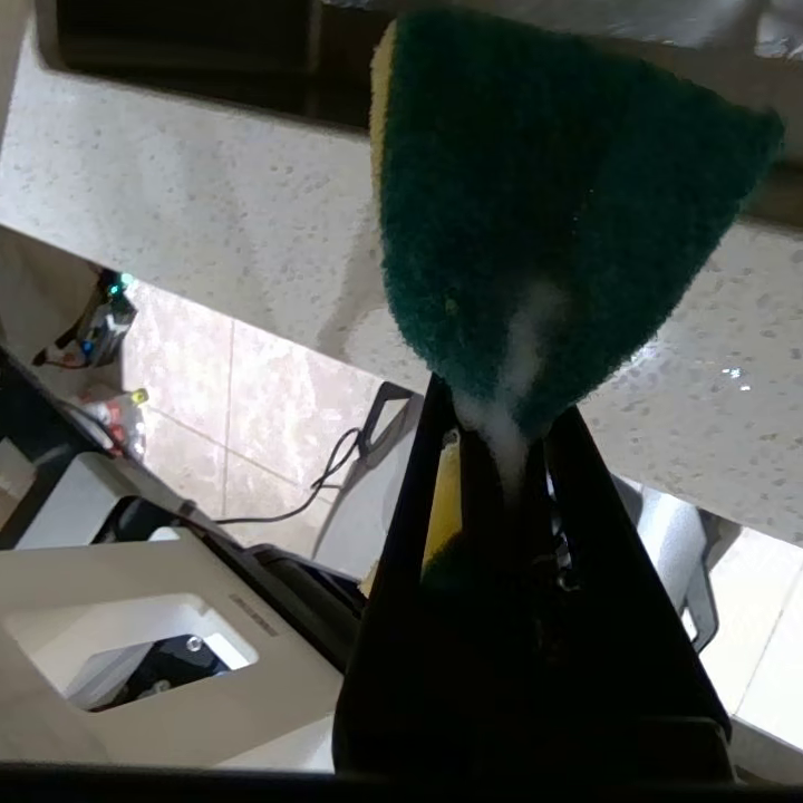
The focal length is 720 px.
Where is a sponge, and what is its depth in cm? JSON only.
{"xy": [570, 168], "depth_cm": 8.9}
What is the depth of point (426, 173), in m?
0.089
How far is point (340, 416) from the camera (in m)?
1.529
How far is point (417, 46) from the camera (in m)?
0.087
